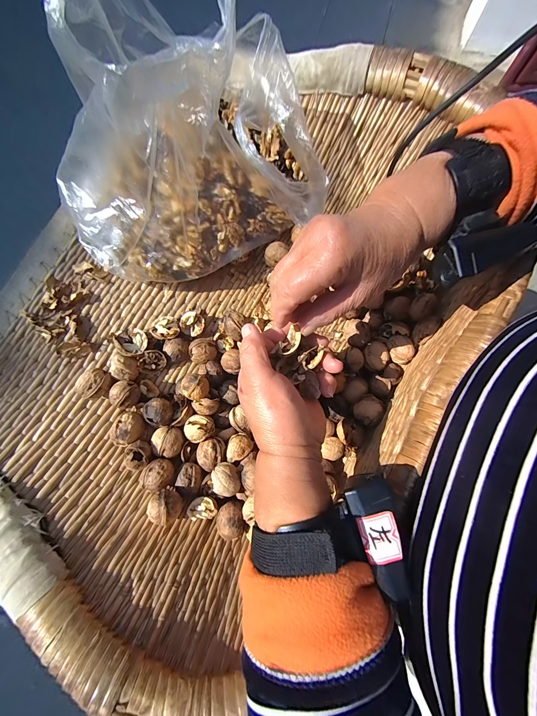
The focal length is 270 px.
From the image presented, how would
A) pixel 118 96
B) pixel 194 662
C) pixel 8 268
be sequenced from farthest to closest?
pixel 8 268
pixel 194 662
pixel 118 96

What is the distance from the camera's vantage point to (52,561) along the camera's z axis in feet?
0.74

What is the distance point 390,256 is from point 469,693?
23.8 cm

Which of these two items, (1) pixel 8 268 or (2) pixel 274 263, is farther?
(1) pixel 8 268

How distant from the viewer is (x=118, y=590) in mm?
228

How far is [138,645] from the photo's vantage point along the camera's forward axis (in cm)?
20.4

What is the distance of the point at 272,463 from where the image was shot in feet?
0.61

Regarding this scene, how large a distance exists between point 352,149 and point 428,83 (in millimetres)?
86

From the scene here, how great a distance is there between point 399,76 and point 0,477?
0.58 m

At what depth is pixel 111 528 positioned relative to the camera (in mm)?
257

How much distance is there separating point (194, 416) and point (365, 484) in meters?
0.19

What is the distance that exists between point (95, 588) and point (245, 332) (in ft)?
0.82

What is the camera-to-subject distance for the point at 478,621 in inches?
5.38

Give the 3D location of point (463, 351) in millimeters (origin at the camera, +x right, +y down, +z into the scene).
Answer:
(170, -6, 233)

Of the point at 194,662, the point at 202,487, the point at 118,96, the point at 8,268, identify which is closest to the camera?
the point at 118,96

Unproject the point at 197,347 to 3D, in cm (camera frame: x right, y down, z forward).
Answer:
(-8.4, -1.2, 31.5)

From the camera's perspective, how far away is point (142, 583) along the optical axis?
23.4cm

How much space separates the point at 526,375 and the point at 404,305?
176mm

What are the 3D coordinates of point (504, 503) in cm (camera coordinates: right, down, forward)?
(13.2, 8.1, 14.8)

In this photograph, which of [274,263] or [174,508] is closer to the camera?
[174,508]

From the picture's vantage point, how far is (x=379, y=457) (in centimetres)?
24.7

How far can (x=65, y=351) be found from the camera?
30.5cm

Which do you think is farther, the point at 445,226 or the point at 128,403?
the point at 128,403
